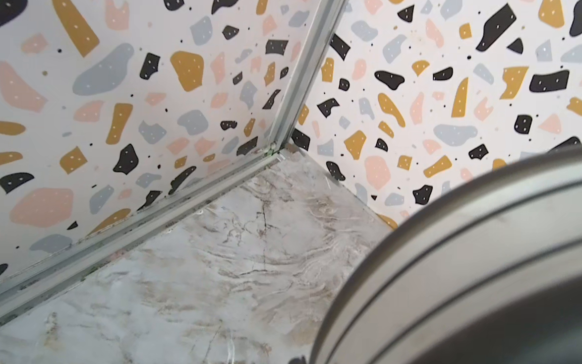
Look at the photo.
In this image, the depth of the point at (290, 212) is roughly 545 mm.
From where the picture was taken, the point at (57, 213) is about 399 mm away.
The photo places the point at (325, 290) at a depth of 465 mm.
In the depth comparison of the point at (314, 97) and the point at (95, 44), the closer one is the point at (95, 44).
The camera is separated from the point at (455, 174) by 538 mm.
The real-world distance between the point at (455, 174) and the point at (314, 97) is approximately 288 mm.
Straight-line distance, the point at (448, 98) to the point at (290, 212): 302 mm.
